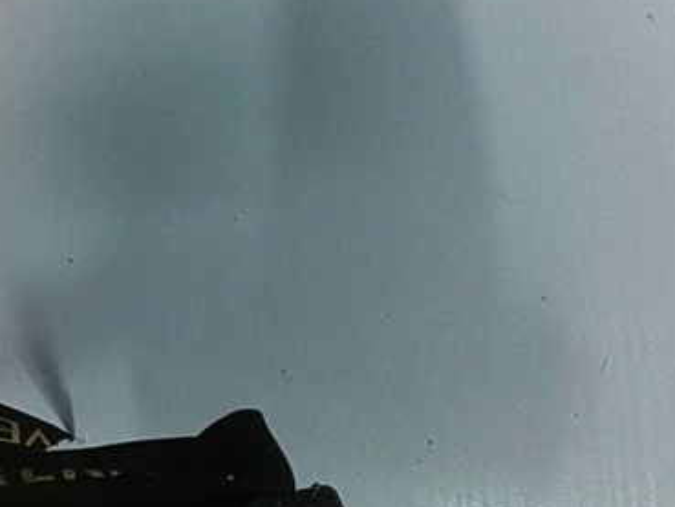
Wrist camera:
### Say the depth of point column 571, row 343. Use a full sentence.
From the lens, point column 571, row 343 is about 14.2 cm away.

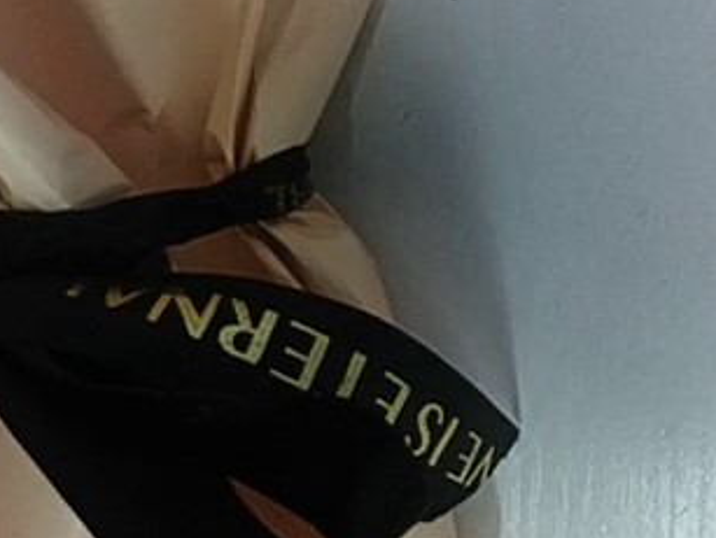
### Say the depth of point column 411, row 110. Use a full sentence.
From the lens, point column 411, row 110 is about 16.4 cm away.

